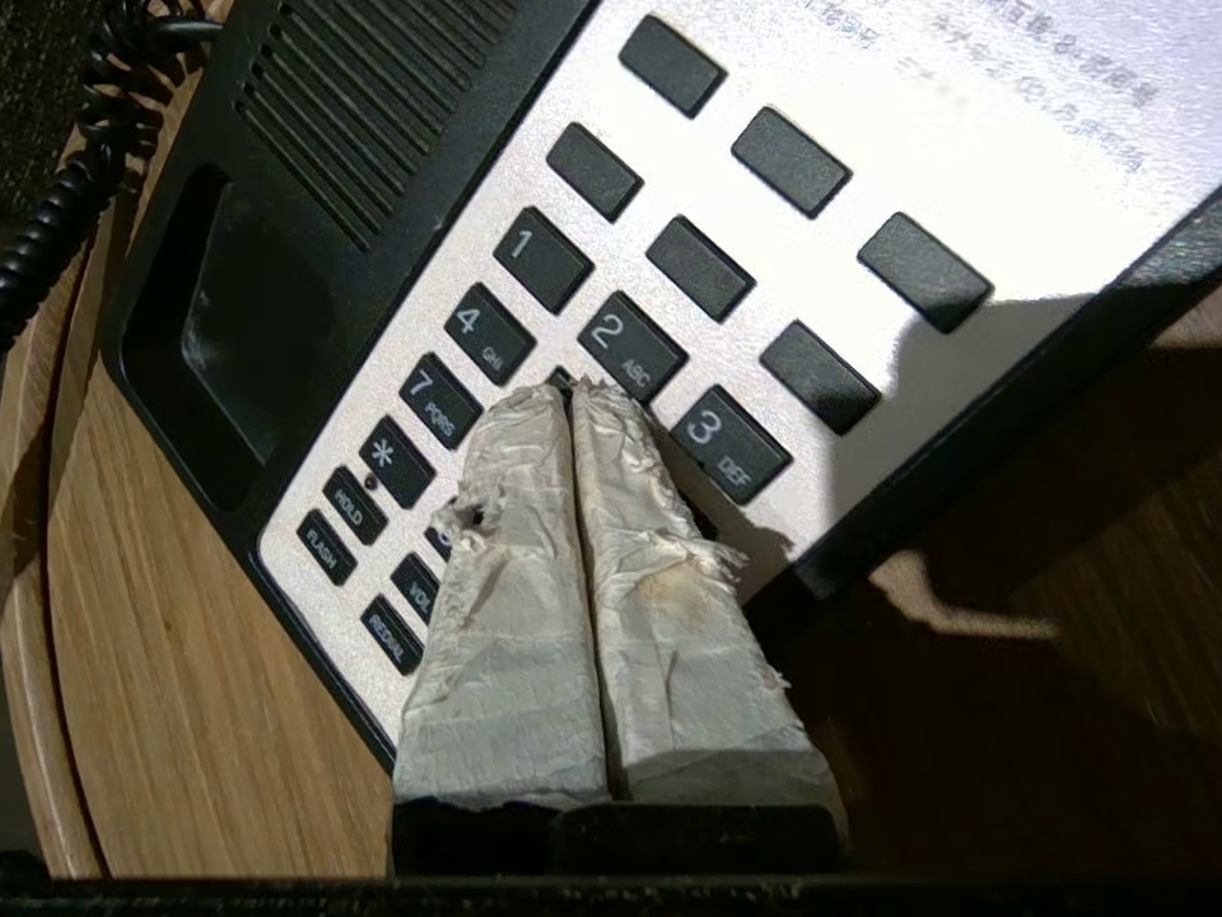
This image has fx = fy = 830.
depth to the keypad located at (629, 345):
11.8 cm.
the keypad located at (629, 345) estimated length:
1.4 cm.
